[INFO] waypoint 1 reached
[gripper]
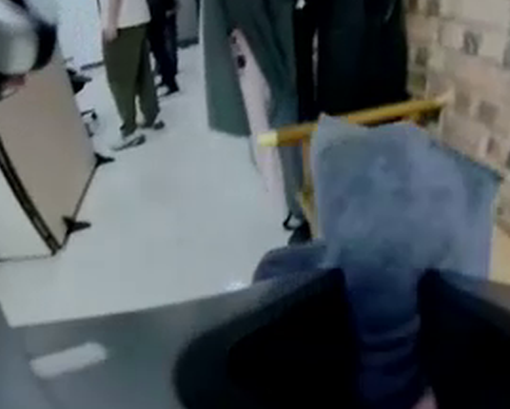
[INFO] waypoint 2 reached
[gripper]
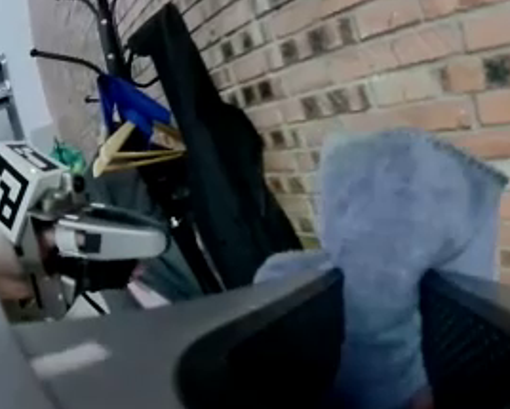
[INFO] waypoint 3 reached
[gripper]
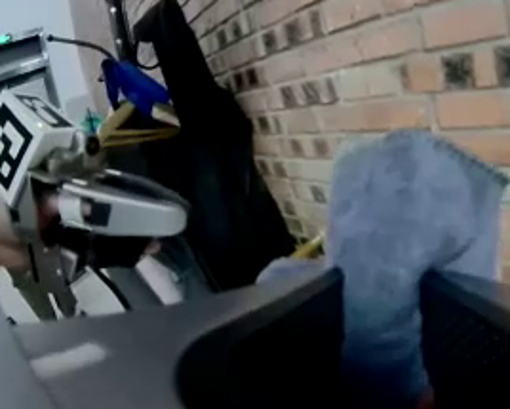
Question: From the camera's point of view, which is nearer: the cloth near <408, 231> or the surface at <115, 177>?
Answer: The cloth near <408, 231>

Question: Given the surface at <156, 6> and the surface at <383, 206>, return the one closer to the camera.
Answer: The surface at <383, 206>

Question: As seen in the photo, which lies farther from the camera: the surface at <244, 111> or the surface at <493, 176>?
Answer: The surface at <244, 111>

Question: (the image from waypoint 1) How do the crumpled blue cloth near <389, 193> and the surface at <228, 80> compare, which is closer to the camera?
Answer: The crumpled blue cloth near <389, 193>

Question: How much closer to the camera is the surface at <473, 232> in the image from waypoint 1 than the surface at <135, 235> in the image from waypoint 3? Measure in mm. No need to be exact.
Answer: 166 millimetres

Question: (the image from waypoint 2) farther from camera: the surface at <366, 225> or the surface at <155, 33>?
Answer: The surface at <155, 33>

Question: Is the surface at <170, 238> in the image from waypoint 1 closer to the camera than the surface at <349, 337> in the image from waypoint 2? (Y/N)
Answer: N

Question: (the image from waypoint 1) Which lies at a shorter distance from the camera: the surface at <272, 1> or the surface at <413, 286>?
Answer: The surface at <413, 286>

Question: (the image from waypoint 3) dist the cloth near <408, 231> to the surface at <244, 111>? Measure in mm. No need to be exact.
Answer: About 723 millimetres

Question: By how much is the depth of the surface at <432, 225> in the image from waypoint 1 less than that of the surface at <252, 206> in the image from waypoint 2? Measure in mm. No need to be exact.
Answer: 640 millimetres

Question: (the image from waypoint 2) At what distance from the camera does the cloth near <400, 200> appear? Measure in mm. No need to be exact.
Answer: About 89 millimetres

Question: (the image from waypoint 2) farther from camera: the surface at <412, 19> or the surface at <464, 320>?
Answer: The surface at <412, 19>

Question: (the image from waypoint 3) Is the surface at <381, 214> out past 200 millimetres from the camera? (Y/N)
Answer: N

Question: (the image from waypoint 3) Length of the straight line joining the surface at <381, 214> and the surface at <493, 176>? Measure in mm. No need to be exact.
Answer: About 46 millimetres

